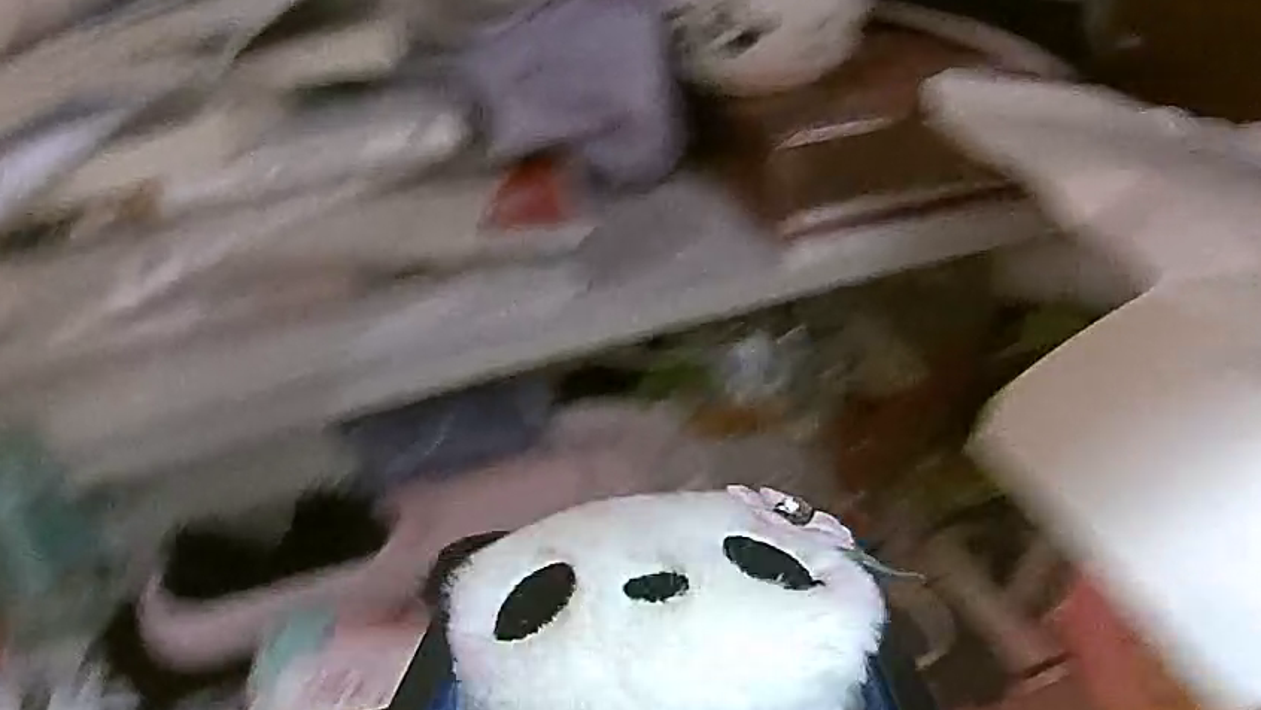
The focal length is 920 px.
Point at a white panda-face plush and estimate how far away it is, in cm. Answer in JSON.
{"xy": [640, 646], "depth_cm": 10.5}
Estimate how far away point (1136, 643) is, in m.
0.259
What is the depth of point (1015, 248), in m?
0.455
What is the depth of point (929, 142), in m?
0.370
